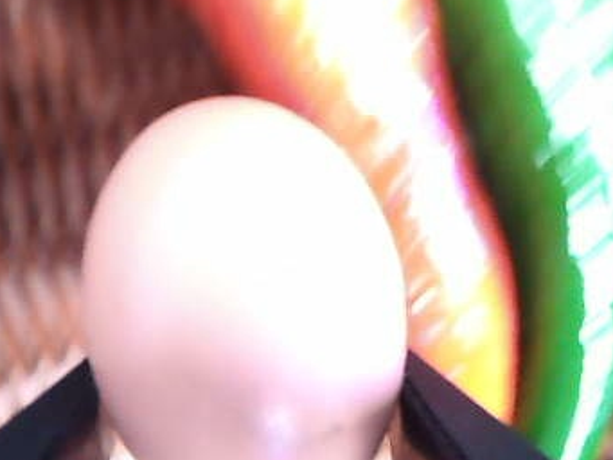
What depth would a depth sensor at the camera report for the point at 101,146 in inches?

5.8 in.

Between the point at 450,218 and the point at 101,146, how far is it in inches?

2.5 in.

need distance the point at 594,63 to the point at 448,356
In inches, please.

2.2 in.

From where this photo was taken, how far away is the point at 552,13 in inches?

5.2 in.

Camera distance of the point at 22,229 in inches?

5.8 in.

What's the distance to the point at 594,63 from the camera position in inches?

5.4 in.

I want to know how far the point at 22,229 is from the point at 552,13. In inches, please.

3.9 in.

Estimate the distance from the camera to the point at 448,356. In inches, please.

5.7 in.

